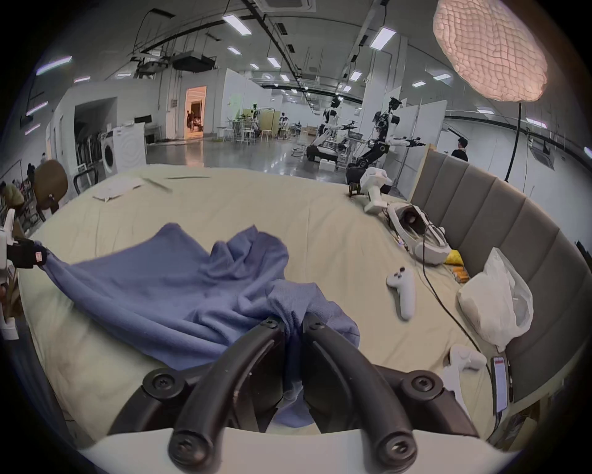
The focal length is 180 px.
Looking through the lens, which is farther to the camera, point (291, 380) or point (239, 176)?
point (239, 176)

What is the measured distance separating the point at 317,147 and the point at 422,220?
136.85 inches

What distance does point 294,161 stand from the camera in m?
3.389

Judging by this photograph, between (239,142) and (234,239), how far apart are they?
18.131 ft

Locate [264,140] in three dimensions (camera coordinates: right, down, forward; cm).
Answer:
(-110.6, -332.2, 535.2)

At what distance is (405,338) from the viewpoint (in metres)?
0.246

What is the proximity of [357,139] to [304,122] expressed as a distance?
11.142ft

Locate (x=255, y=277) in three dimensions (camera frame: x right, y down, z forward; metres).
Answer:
(-0.072, 0.071, 0.298)

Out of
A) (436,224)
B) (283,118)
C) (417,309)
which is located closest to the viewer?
(417,309)

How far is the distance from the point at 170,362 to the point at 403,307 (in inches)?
15.82

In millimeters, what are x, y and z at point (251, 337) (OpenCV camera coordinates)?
(-22, 49, 76)

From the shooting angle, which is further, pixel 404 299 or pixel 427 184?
pixel 427 184

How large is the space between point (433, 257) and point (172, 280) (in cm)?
63.8

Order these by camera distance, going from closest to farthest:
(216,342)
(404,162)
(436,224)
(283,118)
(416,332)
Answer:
(216,342) < (416,332) < (436,224) < (404,162) < (283,118)

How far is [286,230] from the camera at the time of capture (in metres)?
0.462

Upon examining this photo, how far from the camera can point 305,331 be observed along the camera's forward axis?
0.081 m

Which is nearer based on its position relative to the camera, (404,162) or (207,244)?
(207,244)

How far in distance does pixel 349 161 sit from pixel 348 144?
0.390 m

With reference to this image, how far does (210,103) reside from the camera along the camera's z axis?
15.690 ft

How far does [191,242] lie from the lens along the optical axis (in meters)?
0.345

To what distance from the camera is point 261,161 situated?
3116 mm

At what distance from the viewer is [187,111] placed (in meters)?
4.794

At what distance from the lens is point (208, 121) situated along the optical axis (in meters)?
5.185
